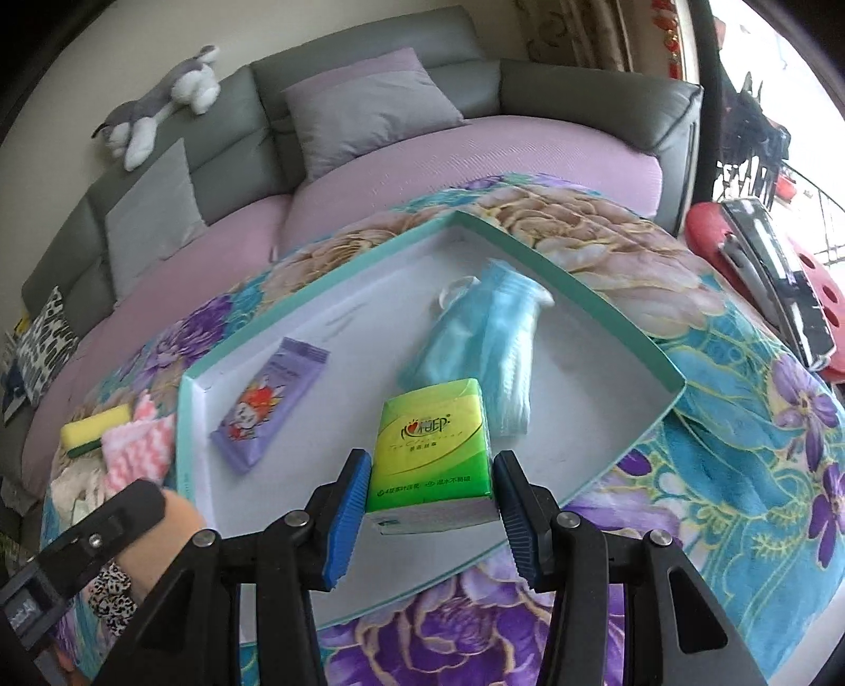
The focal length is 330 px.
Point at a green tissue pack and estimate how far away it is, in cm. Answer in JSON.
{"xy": [429, 479], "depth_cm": 10.4}
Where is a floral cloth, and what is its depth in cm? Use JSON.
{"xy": [691, 487], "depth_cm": 11.9}
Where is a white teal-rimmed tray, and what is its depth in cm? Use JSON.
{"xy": [602, 384], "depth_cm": 16.5}
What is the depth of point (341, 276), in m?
0.257
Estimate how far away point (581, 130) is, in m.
0.495
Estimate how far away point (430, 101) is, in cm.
59.3
